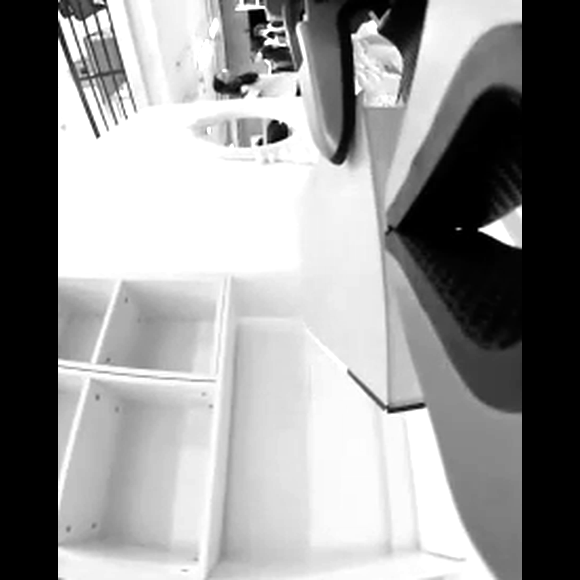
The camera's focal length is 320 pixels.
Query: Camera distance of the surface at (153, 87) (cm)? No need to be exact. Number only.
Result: 313
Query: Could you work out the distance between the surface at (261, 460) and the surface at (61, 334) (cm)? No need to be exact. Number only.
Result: 77
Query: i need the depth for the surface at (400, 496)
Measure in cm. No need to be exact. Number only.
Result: 78
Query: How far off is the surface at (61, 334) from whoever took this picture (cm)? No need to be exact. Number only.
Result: 93
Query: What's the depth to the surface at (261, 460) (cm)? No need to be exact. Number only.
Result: 84
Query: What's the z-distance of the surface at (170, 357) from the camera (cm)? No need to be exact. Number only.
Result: 96
